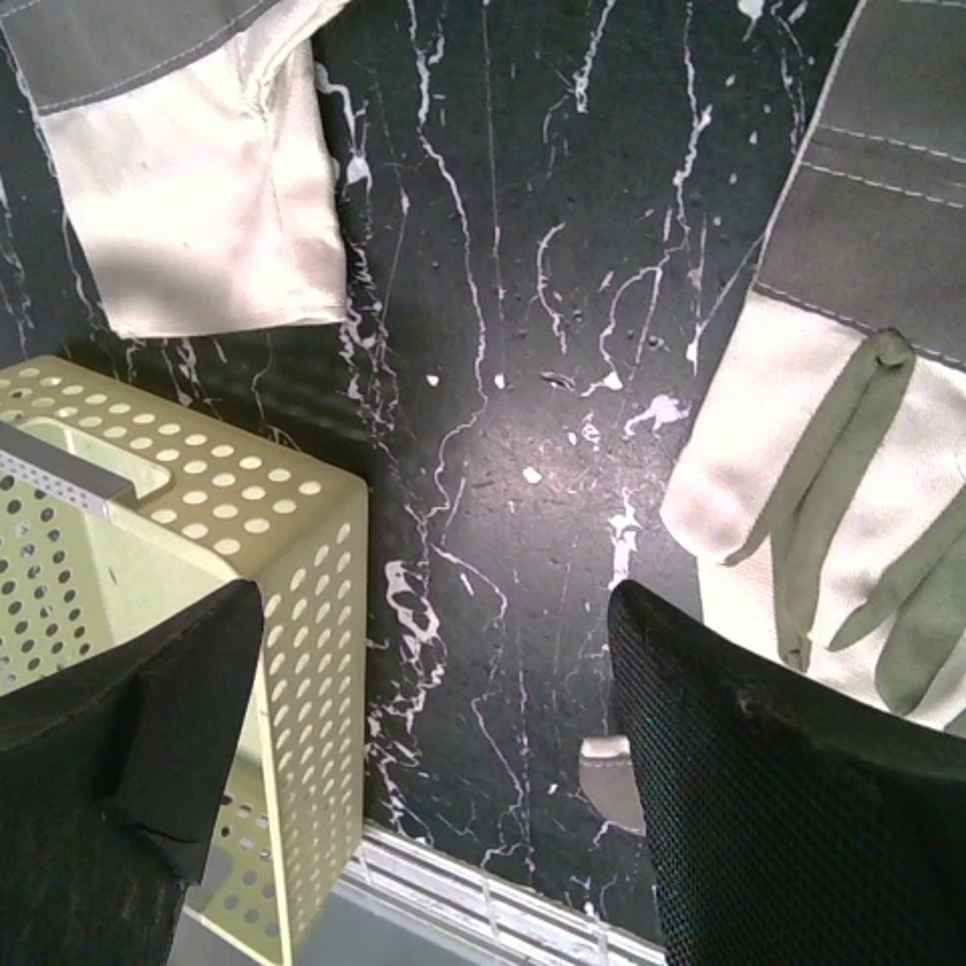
> Is a left pan the correct fix for the basket seen at (77, 504) being off-centre?
yes
> Would the test x > width / 2 evaluate to true for the basket seen at (77, 504)?
no
